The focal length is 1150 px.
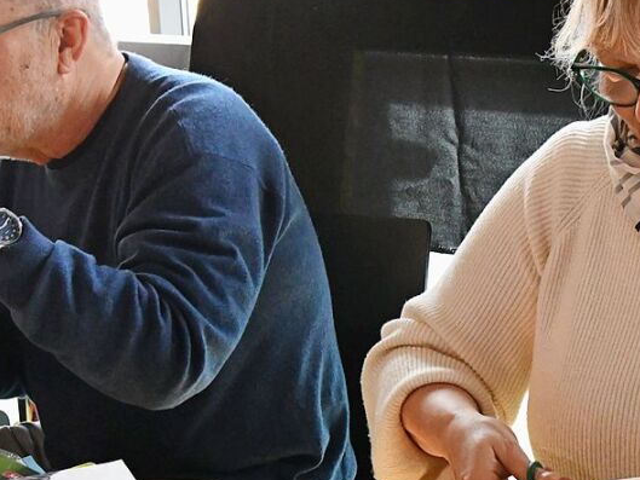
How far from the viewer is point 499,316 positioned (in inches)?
55.8

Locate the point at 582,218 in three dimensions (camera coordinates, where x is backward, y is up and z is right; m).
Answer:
(-1.37, 0.03, 0.32)

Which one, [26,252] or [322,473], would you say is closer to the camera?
[26,252]

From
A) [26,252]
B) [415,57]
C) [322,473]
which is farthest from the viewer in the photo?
[415,57]

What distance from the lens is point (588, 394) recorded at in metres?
1.28

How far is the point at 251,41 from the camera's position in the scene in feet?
7.83

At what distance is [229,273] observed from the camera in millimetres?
1494

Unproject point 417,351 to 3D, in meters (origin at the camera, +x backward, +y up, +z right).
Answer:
(-1.43, -0.14, 0.12)

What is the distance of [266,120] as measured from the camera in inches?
94.2

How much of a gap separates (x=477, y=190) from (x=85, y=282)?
0.97 metres

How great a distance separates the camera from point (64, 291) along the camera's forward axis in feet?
4.57

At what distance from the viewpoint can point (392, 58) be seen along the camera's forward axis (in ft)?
7.26

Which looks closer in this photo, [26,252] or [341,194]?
[26,252]

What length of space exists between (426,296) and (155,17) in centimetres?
164

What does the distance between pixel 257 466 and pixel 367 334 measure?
27 centimetres

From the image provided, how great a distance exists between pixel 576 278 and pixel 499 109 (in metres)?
0.81

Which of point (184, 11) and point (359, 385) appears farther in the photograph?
point (184, 11)

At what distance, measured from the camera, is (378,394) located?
1.43m

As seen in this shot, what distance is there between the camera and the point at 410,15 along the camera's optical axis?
7.13 feet

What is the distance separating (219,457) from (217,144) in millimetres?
432

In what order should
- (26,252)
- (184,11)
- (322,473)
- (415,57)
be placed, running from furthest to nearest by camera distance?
1. (184,11)
2. (415,57)
3. (322,473)
4. (26,252)

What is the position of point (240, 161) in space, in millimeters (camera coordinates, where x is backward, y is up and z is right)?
(-1569, 105, -106)

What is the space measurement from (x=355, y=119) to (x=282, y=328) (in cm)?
75
